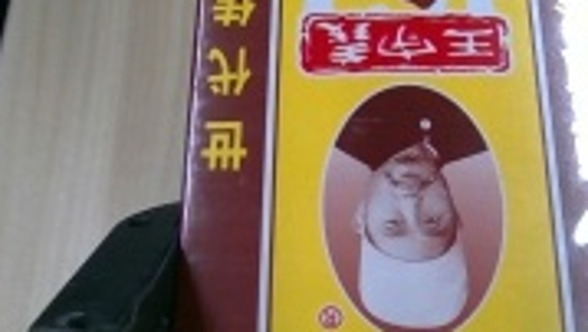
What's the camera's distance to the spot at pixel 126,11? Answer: ~22.4 cm.
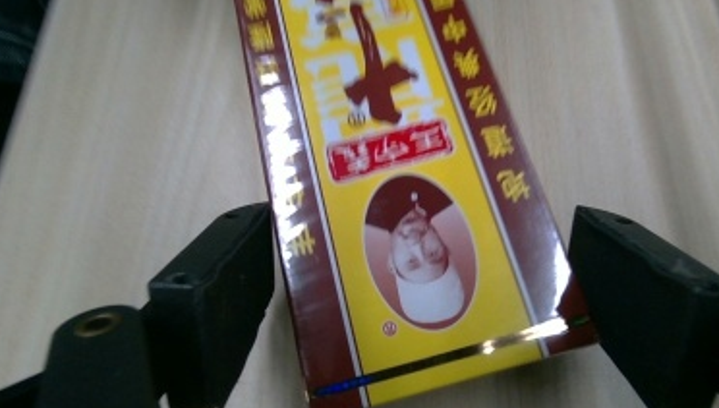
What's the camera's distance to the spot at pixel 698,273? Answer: ~5.8 cm.
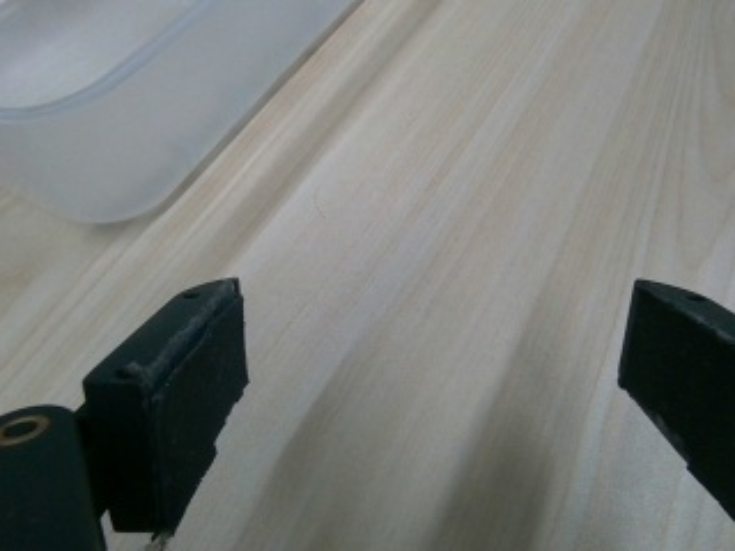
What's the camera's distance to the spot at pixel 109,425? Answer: ~6.5 cm.
